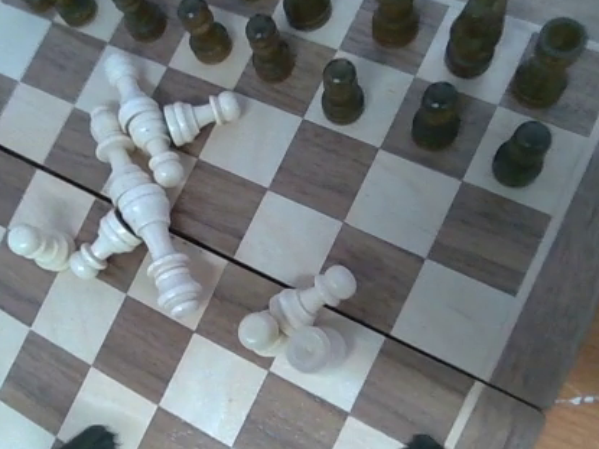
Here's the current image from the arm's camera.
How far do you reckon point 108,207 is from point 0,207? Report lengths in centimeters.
Around 4.9cm.
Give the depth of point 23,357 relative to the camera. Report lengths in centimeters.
Around 20.8cm.
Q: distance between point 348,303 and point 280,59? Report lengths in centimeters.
Around 9.1cm.
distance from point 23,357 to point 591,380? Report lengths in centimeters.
Around 20.9cm.
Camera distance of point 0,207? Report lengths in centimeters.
Around 22.4cm.
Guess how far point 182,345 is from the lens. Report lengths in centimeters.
Around 20.0cm.
